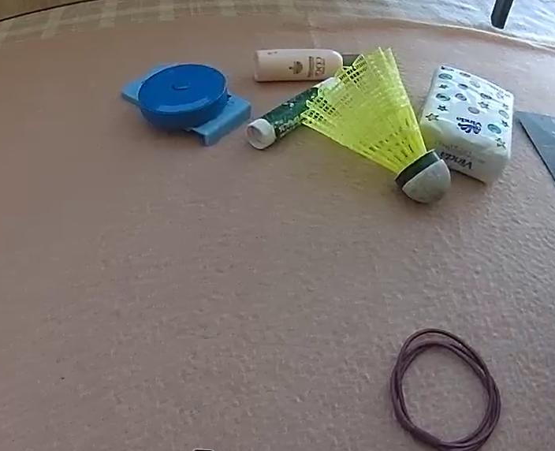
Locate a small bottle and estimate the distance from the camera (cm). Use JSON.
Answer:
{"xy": [296, 65], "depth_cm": 29.2}

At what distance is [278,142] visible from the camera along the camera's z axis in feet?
0.878

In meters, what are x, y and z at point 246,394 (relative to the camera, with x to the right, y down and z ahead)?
(-0.013, 0.065, 0.180)

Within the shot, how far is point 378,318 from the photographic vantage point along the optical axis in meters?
0.204

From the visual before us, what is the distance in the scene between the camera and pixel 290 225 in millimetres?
232

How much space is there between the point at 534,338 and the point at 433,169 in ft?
0.317

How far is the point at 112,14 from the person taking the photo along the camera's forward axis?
0.360m

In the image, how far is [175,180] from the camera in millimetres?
245

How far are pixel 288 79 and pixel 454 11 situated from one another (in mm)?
231

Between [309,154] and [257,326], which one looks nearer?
[257,326]

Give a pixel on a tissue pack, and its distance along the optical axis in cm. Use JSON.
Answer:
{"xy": [469, 121], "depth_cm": 25.4}

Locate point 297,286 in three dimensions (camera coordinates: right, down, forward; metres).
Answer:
(0.009, 0.027, 0.212)

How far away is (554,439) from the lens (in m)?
0.173

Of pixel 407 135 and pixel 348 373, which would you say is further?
pixel 407 135

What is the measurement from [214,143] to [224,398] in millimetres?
141

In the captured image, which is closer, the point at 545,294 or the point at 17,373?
the point at 17,373

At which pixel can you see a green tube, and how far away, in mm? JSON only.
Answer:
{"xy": [288, 117], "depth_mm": 261}

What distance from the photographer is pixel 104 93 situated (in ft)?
0.952

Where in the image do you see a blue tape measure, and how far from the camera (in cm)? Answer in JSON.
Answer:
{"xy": [181, 97], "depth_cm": 25.8}

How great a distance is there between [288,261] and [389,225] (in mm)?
56

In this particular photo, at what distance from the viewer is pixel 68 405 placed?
17.2 centimetres

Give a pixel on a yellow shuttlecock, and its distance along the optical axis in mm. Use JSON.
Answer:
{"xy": [370, 113], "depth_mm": 234}
